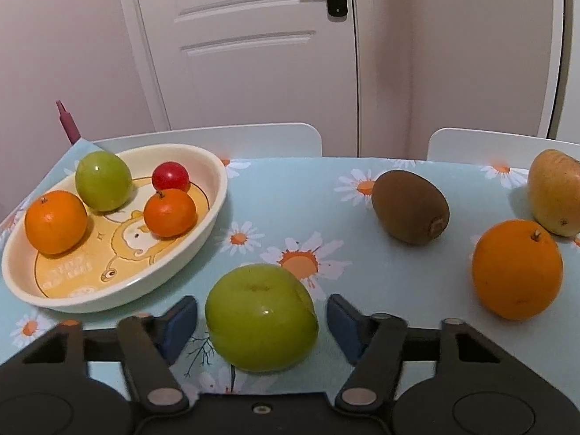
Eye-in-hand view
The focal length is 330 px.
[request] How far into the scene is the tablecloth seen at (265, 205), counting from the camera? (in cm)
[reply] The tablecloth seen at (265, 205) lies at roughly 26 cm from the camera.
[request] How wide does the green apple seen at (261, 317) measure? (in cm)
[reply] The estimated width of the green apple seen at (261, 317) is 5 cm.
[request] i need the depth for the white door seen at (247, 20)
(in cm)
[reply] From where the picture was taken, the white door seen at (247, 20) is about 96 cm away.
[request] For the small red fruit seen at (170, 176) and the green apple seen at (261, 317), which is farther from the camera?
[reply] Of the small red fruit seen at (170, 176) and the green apple seen at (261, 317), the more distant from the viewpoint is the small red fruit.
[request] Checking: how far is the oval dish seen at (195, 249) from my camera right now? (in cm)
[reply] The z-distance from the camera to the oval dish seen at (195, 249) is 20 cm.
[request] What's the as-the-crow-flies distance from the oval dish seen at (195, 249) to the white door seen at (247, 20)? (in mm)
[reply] The vector from the oval dish seen at (195, 249) to the white door seen at (247, 20) has a length of 1042 mm.
